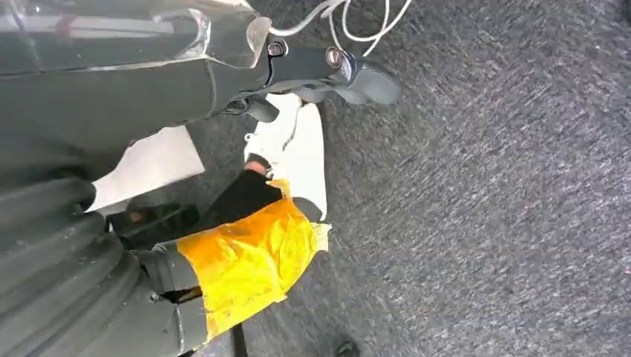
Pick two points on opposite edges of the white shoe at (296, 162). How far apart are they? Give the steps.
True span: about 9.7 cm
Edges: (279, 164), (323, 161)
Apparent span = sqrt((323 - 279)^2 + (164 - 161)^2) = 44 px
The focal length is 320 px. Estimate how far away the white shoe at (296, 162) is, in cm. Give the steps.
Distance from the camera = focal length * true span / apparent span = 320 * 9.7 / 44 = 70.5 cm
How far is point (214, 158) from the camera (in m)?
1.022
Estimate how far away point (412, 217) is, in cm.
64.7
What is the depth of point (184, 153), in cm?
103.4
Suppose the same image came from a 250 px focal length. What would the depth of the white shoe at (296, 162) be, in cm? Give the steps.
Distance from the camera = focal length * true span / apparent span = 250 * 9.7 / 44 = 55.1 cm
